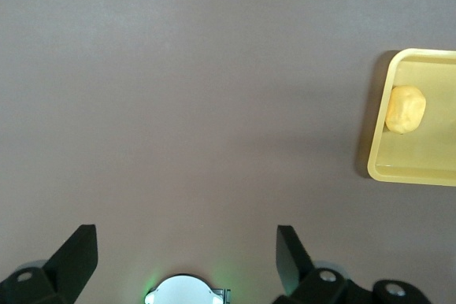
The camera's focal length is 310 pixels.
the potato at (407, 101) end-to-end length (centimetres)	9.1
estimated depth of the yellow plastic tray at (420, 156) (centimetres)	62.9
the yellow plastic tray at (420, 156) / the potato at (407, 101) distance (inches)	5.8
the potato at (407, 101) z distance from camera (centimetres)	55.9
